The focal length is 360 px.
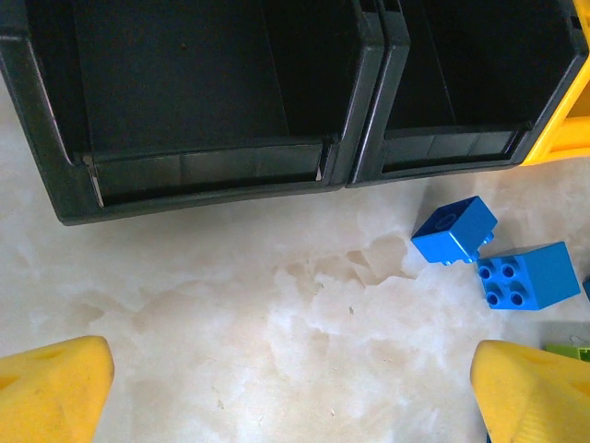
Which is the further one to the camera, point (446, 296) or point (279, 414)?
point (446, 296)

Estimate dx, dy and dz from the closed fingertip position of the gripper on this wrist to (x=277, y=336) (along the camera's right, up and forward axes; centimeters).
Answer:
(-0.6, -2.0, 8.4)

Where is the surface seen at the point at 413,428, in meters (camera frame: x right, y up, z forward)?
(0.067, -0.109, 0.192)

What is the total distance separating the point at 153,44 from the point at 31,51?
9.6 centimetres

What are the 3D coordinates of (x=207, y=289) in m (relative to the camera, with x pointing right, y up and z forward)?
(-0.038, -0.030, 0.170)

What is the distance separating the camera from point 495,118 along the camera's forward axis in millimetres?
214

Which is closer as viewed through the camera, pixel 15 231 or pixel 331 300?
pixel 15 231

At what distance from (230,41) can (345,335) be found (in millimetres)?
169

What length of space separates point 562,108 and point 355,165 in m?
0.125

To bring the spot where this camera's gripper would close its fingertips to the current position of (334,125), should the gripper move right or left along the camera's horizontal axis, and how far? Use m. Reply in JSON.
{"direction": "right", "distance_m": 0.018}

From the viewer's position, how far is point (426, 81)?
23.9cm

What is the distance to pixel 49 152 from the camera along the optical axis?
11.3 centimetres

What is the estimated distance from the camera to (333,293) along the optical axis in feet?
0.628

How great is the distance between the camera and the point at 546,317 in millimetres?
240

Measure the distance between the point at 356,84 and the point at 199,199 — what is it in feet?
0.249

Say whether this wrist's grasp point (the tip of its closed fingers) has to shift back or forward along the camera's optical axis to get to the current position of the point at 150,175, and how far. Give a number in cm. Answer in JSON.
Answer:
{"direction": "forward", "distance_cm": 4.1}

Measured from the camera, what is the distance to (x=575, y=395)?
65 millimetres

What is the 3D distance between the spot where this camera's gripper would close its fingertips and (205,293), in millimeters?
86

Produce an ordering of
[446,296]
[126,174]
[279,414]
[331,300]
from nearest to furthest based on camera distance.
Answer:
1. [126,174]
2. [279,414]
3. [331,300]
4. [446,296]

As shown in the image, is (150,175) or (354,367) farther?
(354,367)

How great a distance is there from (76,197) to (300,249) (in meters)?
0.105

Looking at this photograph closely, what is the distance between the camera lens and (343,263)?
197mm

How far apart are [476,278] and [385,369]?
0.086 meters

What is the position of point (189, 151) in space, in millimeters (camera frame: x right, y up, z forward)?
(-37, 27, 135)

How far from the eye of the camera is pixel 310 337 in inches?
7.19

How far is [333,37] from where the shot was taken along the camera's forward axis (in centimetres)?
14.4

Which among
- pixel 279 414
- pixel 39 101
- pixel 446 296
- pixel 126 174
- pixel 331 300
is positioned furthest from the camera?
pixel 446 296
